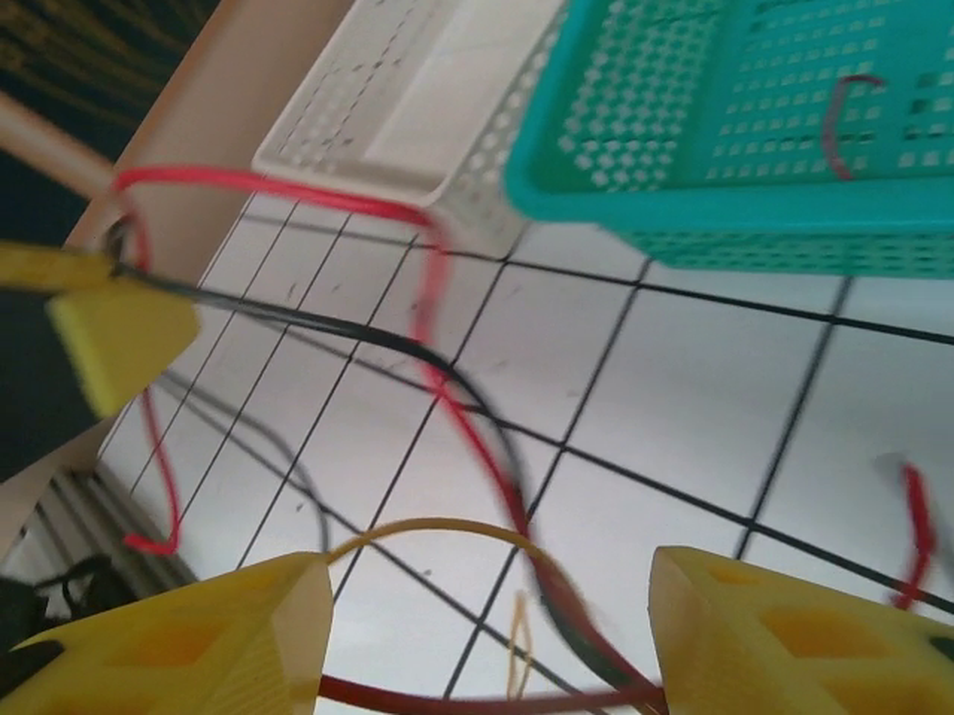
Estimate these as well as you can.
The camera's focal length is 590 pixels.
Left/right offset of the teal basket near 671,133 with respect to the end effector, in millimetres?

Looks like 106 mm right.

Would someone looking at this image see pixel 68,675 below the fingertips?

Yes.

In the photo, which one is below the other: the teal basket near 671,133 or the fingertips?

In the photo, the fingertips are below the teal basket near 671,133.

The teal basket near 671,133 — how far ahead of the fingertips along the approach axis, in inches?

Around 11.1 in to go.

